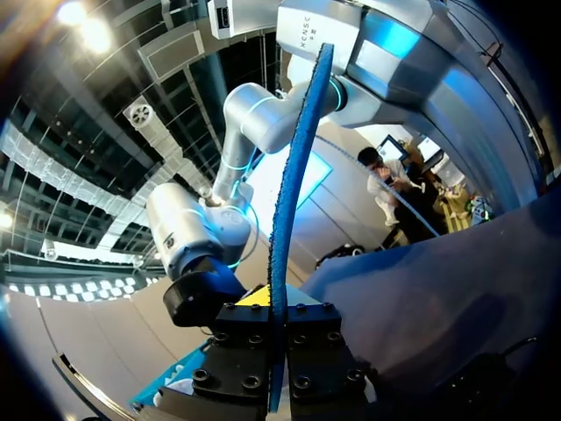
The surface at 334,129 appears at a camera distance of 261 centimeters.
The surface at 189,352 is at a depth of 178 centimeters.
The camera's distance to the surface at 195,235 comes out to 23 centimeters.
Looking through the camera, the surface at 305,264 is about 217 centimeters away.
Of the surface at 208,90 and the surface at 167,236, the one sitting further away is the surface at 208,90.
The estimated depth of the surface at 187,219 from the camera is 25 centimeters.
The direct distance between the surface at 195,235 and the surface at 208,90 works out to 520 centimeters.
